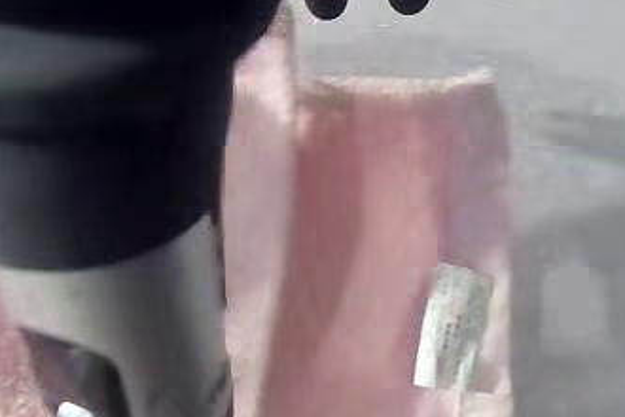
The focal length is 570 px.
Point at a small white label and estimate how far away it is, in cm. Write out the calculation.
Pixel: (451, 328)
Edge pixels: (437, 390), (466, 268)
Apparent size = √((466 - 437)² + (390 - 268)²) = 125 px
True size ≈ 3.8 cm
Distance from the camera = focal length · true size / apparent size = 570 · 3.8 / 125 = 17.3 cm
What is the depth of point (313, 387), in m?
0.161
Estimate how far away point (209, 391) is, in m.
0.074
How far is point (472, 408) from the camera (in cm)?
18.1
